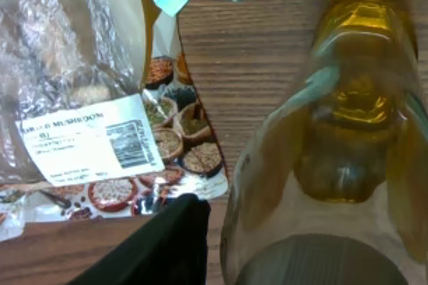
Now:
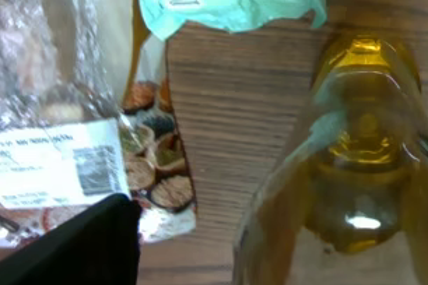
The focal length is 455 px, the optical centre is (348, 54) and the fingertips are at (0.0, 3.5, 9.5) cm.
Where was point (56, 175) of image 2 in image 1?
[94, 151]
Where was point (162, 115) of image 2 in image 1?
[183, 86]
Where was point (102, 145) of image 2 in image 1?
[131, 120]
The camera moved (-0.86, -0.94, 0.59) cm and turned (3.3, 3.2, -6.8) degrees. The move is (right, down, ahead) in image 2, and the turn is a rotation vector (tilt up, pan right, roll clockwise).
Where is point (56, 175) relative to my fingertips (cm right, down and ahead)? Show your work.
Match in image 1: (94, 151)
Lens distortion: small
With the camera's turn undone = (94, 151) rotated by (-3.3, -3.2, 6.8) degrees = (44, 149)
Parallax in y = 149 - 175 = -26 px
Pixels from centre = 149 - 54 = 95 px
Depth = (focal length * move down - pixels from centre * move ahead) / parallax = (455 * (-0.94) - 95 * 0.59) / (-26) = (-427.7 - 56.05) / (-26) = -483.75 / (-26) = 18.6 cm
Right of the camera: about -12.1 cm
Down from the camera: about 5.0 cm
Offset = (right, down, depth) - fingertips = (-12.1, 5.0, 18.6) - (0.0, 3.5, 9.5) = (-12.1, 1.5, 9.1) cm
If I closed now, would that point be between the fingertips? no
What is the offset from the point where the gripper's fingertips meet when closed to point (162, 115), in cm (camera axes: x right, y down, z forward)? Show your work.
Match in image 1: (183, 86)
Lens distortion: small
With the camera's turn undone = (183, 86) rotated by (-3.3, -3.2, 6.8) degrees = (149, 92)
Parallax in y = 92 - 115 = -23 px
Pixels from centre = 92 - 54 = 38 px
Depth = (focal length * move down - pixels from centre * move ahead) / parallax = (455 * (-0.94) - 38 * 0.59) / (-23) = (-427.7 - 22.42) / (-23) = -450.12 / (-23) = 19.6 cm
Right of the camera = (x - centre x) * depth / focal length = (162 - 348) * 19.6 / 455 = -8.0 cm
Down from the camera = (y - centre y) * depth / focal length = (115 - 54) * 19.6 / 455 = 2.6 cm
Offset = (right, down, depth) - fingertips = (-8.0, 2.6, 19.6) - (0.0, 3.5, 9.5) = (-8.0, -0.9, 10.1) cm
If I closed now, would that point be between the fingertips? no
